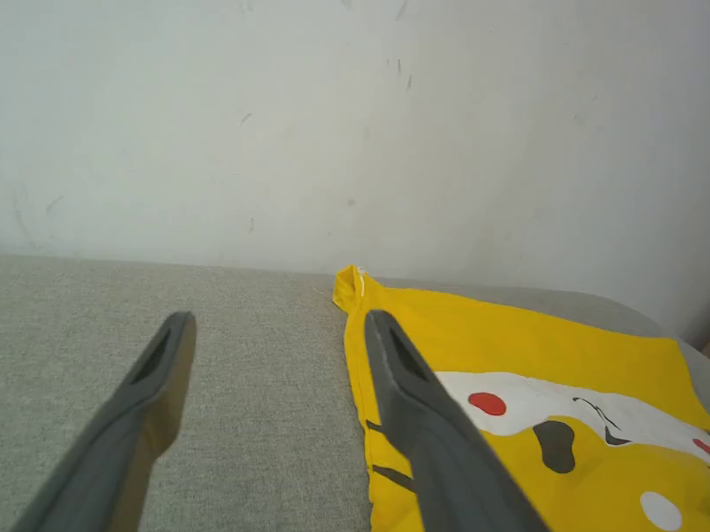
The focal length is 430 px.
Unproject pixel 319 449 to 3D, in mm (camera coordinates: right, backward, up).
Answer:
(-20, -241, -102)

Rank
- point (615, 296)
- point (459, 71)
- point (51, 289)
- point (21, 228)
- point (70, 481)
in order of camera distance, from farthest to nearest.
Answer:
1. point (615, 296)
2. point (459, 71)
3. point (21, 228)
4. point (51, 289)
5. point (70, 481)

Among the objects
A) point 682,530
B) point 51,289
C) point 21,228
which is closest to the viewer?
point 682,530

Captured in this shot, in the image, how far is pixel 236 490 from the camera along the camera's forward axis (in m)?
0.205

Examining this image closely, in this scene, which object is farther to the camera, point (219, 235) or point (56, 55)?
point (219, 235)

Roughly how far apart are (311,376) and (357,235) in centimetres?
33.0

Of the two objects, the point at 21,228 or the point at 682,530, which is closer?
the point at 682,530

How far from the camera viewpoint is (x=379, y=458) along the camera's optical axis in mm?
243

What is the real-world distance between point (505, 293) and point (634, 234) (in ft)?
1.269

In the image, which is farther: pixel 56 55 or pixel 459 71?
pixel 459 71

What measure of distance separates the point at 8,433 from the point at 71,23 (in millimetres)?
368

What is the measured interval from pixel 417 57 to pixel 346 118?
4.05 inches

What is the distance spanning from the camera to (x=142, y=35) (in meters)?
0.392

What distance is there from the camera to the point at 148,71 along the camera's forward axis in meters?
0.411

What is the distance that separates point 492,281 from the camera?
0.740m

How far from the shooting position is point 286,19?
1.419ft

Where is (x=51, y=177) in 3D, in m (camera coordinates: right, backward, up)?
(-0.325, -0.428, 0.096)

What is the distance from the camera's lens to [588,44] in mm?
571

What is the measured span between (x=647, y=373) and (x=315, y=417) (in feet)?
1.045

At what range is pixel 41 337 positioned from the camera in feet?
0.824

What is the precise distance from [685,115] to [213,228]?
0.704m

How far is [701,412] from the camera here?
0.401 meters

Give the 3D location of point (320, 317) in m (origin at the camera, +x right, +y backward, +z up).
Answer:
(-0.030, -0.372, -0.044)
